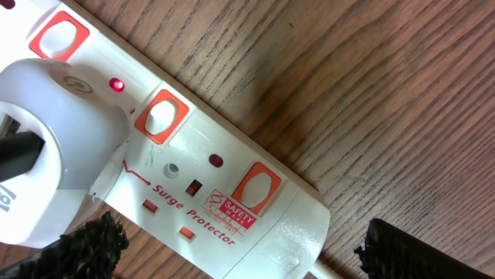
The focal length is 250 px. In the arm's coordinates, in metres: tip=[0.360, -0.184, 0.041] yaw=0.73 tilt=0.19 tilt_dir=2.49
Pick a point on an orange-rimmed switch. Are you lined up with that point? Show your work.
Orange-rimmed switch: pixel (258, 186)
Spot straight below the gripper: (247, 200)
Offset right in the image: about 0.006 m
Offset up in the image: about 0.007 m
Image right, in the arm's axes = (cos(yaw), sin(yaw)) = (cos(0.73), sin(0.73)) = (0.745, 0.667)
Image up, in the arm's axes = (-sin(yaw), cos(yaw)) = (-0.667, 0.745)
Move = offset right * image right + offset up * image up = 0.006 * (0.745, 0.667) + 0.007 * (-0.667, 0.745) = (0.000, 0.009) m
New position = tip + move = (0.360, -0.184) + (0.000, 0.009) = (0.360, -0.175) m
Distance to move = sqrt(0.000^2 + 0.009^2) = 0.009 m
Lined up (within 0.02 m)? 0.009 < 0.02, so yes
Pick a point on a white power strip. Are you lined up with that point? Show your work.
White power strip: pixel (203, 189)
Spot straight below the gripper: (247, 200)
Offset right in the image: about -0.019 m
Offset up in the image: about 0.005 m
Image right, in the arm's axes = (cos(yaw), sin(yaw)) = (cos(0.73), sin(0.73)) = (0.745, 0.667)
Image up, in the arm's axes = (-sin(yaw), cos(yaw)) = (-0.667, 0.745)
Move = offset right * image right + offset up * image up = -0.019 * (0.745, 0.667) + 0.005 * (-0.667, 0.745) = (-0.017, -0.009) m
New position = tip + move = (0.360, -0.184) + (-0.017, -0.009) = (0.343, -0.193) m
Distance to move = sqrt((-0.017)^2 + (-0.009)^2) = 0.019 m
Lined up (within 0.02 m)? 0.019 < 0.02, so yes
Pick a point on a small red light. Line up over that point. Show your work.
Small red light: pixel (116, 84)
Spot straight below the gripper: (247, 200)
Offset right in the image: about -0.057 m
Offset up in the image: about 0.054 m
Image right, in the arm's axes = (cos(yaw), sin(yaw)) = (cos(0.73), sin(0.73)) = (0.745, 0.667)
Image up, in the arm's axes = (-sin(yaw), cos(yaw)) = (-0.667, 0.745)
Move = offset right * image right + offset up * image up = -0.057 * (0.745, 0.667) + 0.054 * (-0.667, 0.745) = (-0.078, 0.002) m
New position = tip + move = (0.360, -0.184) + (-0.078, 0.002) = (0.282, -0.182) m
Distance to move = sqrt((-0.078)^2 + 0.002^2) = 0.078 m
Already lined up (within 0.02 m)? 0.078 >= 0.02, so no
